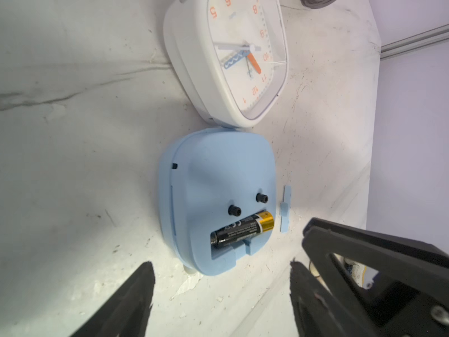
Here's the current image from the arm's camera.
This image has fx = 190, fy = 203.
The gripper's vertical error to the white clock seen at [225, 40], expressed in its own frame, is 10 centimetres up.
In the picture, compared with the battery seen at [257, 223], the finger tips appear lower.
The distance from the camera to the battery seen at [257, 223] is 14 centimetres.
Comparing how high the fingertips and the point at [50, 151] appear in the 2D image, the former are lower.
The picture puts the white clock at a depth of 12 centimetres.
